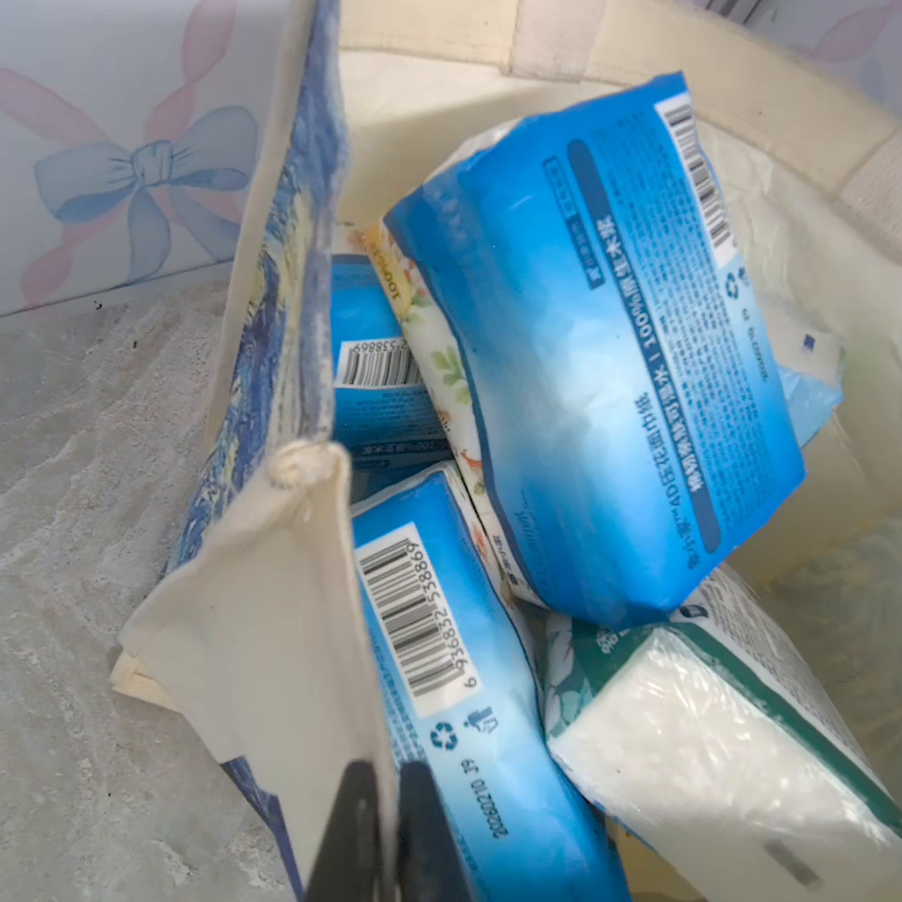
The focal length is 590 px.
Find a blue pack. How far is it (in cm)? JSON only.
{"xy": [597, 359], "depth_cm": 14.9}
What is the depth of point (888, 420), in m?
0.22
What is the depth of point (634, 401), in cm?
15.2
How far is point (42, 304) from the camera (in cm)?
42.1
